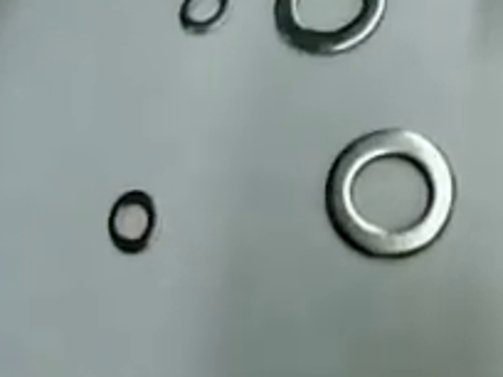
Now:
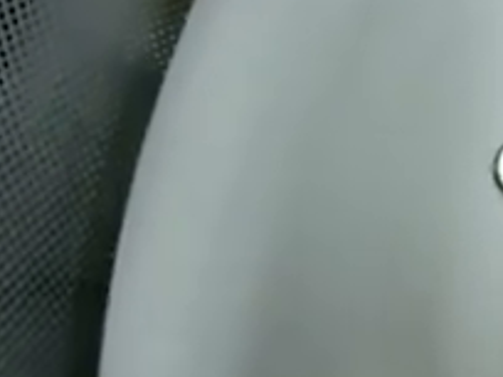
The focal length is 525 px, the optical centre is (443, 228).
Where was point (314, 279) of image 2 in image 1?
[60, 130]
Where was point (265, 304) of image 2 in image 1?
[30, 159]
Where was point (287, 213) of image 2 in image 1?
[48, 87]
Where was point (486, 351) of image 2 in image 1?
[175, 159]
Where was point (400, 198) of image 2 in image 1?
[119, 54]
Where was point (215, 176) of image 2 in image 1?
[9, 76]
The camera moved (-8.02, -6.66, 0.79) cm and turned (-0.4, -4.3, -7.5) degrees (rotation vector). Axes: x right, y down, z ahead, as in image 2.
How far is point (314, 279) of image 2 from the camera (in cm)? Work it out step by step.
Match in image 1: (60, 130)
Lens distortion: too large to triangulate
Estimated depth ~ 14.7 cm
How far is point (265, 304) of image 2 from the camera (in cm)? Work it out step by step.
Match in image 1: (30, 159)
Lens distortion: too large to triangulate
Estimated depth ~ 14.6 cm
